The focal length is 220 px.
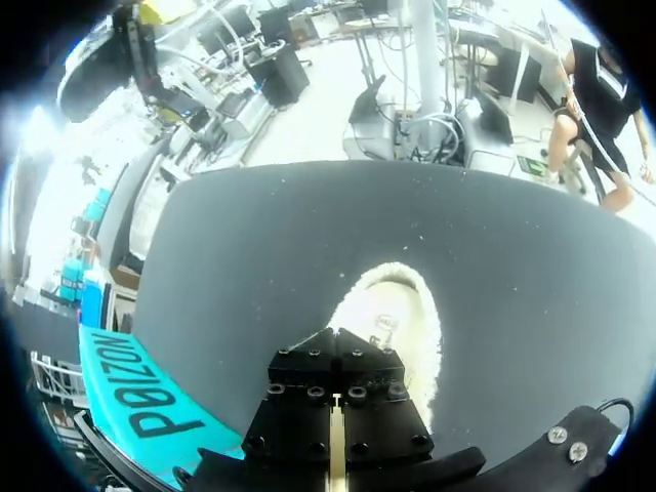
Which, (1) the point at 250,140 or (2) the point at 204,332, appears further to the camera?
(1) the point at 250,140

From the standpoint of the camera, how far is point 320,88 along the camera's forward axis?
168.3 centimetres

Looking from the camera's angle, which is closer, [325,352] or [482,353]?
[325,352]

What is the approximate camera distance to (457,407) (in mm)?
134

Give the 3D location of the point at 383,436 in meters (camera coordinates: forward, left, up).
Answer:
(0.047, -0.015, -0.055)

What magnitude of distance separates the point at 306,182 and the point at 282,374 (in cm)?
23.5

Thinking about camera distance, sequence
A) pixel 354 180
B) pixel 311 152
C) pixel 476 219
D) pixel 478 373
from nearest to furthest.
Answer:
1. pixel 478 373
2. pixel 476 219
3. pixel 354 180
4. pixel 311 152

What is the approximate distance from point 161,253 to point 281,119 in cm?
177.3

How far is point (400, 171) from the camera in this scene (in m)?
0.229

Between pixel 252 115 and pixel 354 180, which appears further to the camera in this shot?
pixel 252 115

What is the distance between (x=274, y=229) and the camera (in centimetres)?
25.6

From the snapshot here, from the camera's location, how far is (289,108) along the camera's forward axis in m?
1.686

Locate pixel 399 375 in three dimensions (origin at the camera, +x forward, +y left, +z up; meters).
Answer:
(0.071, -0.025, -0.047)

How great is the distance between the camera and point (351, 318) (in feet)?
0.465

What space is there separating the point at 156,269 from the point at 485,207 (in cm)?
55.2

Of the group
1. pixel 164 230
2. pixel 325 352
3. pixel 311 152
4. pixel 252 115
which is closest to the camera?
pixel 325 352

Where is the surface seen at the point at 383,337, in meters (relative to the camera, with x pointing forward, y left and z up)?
(0.143, -0.035, -0.060)

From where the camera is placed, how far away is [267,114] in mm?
1624

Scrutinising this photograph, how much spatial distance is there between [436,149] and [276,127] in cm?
137.0

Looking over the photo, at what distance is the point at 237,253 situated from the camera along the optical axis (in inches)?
10.36

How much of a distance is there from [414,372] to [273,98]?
223.3 cm

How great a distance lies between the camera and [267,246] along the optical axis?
0.821 feet

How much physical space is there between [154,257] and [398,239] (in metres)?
0.477
